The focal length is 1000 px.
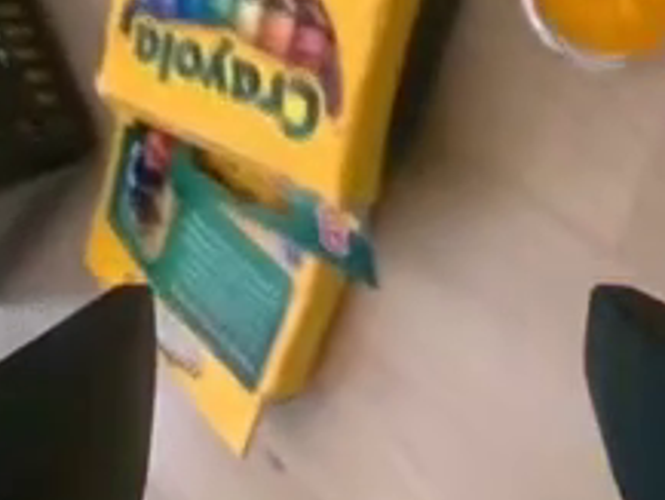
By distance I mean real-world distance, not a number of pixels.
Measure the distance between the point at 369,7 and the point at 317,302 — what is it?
0.07 m

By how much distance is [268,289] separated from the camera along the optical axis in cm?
20.1

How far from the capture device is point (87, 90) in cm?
26.0

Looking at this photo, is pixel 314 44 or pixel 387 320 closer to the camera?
pixel 314 44

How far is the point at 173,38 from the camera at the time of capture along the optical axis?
0.18m

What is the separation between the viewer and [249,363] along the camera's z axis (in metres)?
0.21

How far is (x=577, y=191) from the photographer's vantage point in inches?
6.21

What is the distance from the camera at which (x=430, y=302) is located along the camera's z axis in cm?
18.8

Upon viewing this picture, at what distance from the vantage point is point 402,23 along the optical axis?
152 mm

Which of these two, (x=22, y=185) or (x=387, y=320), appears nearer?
(x=387, y=320)

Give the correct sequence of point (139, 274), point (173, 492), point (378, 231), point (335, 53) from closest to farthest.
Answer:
point (335, 53)
point (378, 231)
point (139, 274)
point (173, 492)

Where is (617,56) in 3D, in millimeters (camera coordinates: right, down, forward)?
(40, -27, 140)

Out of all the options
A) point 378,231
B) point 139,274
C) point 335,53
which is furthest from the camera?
point 139,274

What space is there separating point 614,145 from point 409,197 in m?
0.04

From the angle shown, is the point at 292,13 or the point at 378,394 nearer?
the point at 292,13

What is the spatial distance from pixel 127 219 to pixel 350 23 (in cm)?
9.9

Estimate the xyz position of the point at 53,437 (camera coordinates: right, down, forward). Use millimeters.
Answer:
(-20, 13, 73)

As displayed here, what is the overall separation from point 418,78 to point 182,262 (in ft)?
0.25

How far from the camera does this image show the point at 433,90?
6.80 inches

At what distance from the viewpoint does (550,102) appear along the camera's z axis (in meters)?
0.16

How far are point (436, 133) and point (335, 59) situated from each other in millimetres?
28

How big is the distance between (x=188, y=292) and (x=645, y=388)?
142 mm

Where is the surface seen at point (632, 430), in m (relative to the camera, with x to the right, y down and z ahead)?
(0.029, 0.017, 0.099)
